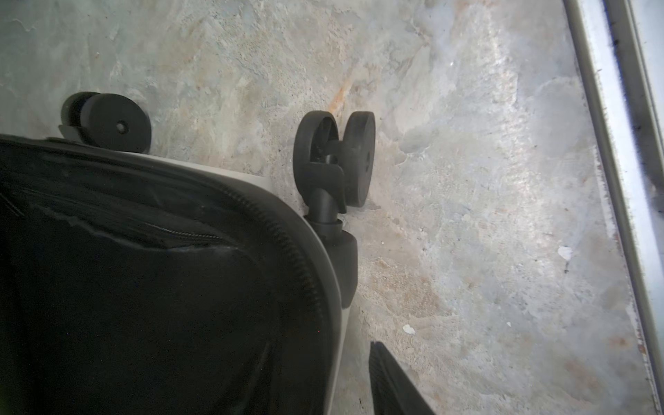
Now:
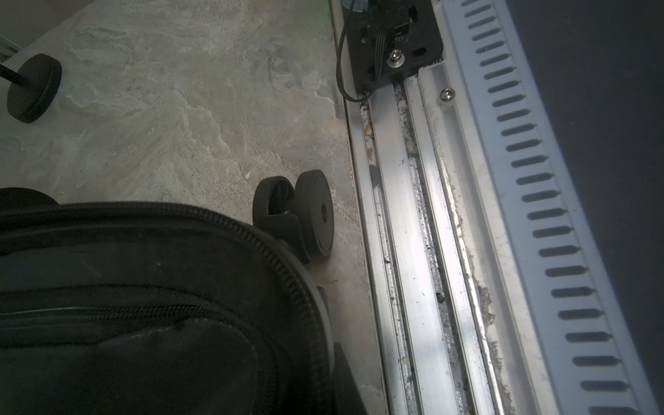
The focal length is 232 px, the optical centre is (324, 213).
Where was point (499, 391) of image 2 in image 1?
out of view
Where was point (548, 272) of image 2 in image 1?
out of view
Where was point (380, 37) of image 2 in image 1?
moved
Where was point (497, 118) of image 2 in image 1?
out of view
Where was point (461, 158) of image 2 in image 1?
out of view
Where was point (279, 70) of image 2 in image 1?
out of view
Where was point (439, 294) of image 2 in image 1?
out of view
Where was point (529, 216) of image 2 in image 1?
out of view
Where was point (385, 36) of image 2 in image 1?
moved
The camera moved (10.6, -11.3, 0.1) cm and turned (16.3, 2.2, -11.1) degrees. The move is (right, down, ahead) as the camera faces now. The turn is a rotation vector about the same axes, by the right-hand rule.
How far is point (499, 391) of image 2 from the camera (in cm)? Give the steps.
In image 1: out of view, so can't triangulate
Depth by eye ≈ 13.2 cm
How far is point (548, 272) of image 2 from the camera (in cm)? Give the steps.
In image 1: out of view, so can't triangulate
Depth by eye ≈ 13.5 cm
